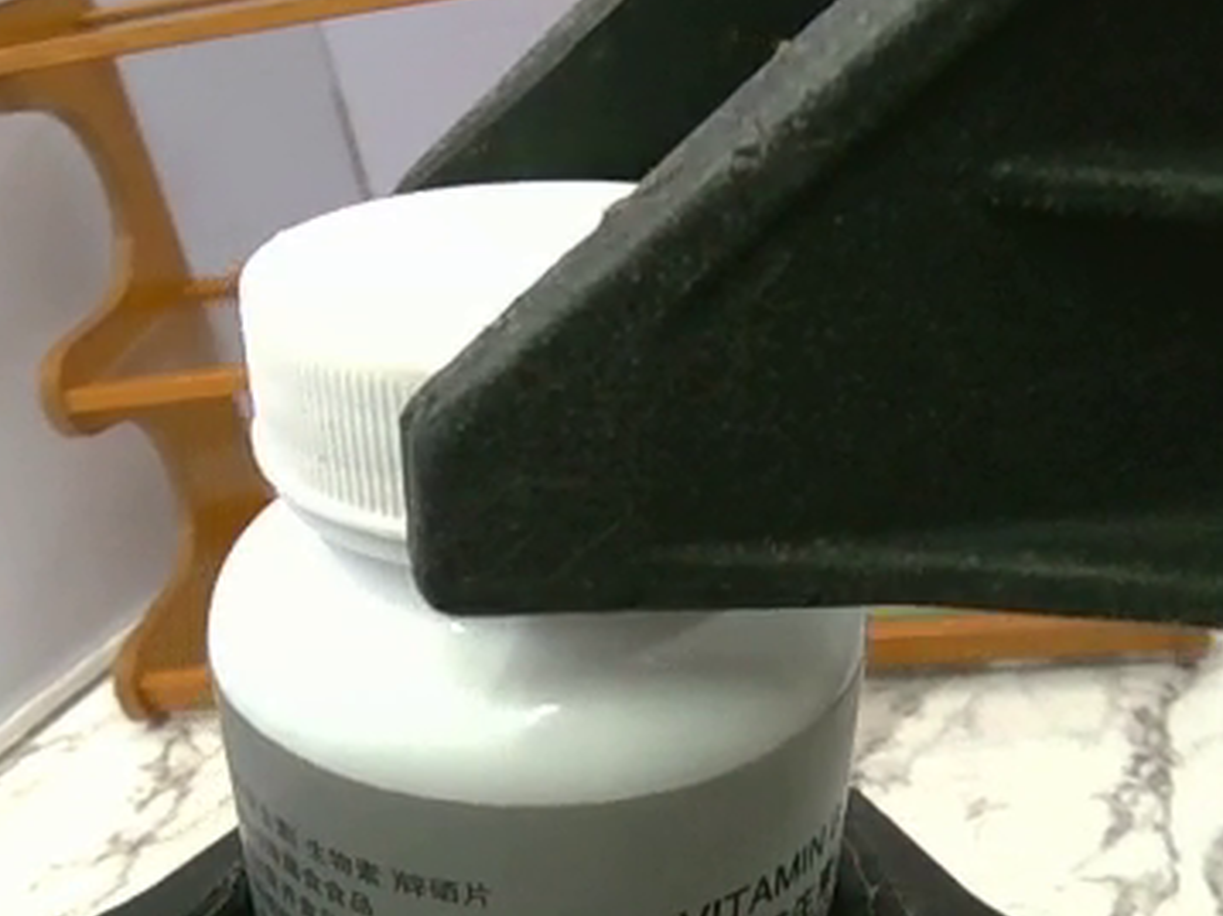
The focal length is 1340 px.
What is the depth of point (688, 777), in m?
0.08
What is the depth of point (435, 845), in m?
0.09
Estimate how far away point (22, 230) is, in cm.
64.9
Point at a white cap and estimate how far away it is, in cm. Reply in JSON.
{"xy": [367, 295], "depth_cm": 7.9}
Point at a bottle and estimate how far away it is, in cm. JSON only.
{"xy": [541, 839], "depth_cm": 8.4}
